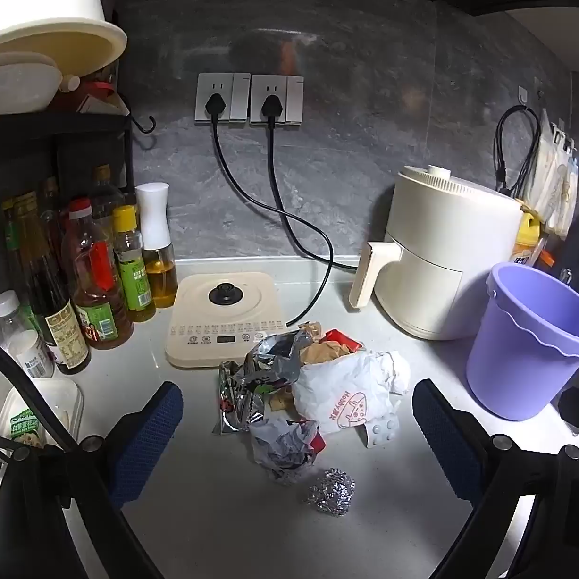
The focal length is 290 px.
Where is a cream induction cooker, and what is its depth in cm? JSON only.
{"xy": [223, 323], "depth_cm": 40.7}
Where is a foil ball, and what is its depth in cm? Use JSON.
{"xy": [331, 492], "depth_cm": 20.5}
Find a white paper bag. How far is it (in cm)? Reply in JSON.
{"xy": [346, 394], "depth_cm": 29.1}
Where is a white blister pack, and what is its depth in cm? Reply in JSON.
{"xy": [379, 432], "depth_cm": 28.2}
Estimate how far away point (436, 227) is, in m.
0.359
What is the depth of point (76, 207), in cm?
27.5
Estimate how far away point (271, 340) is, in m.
0.299
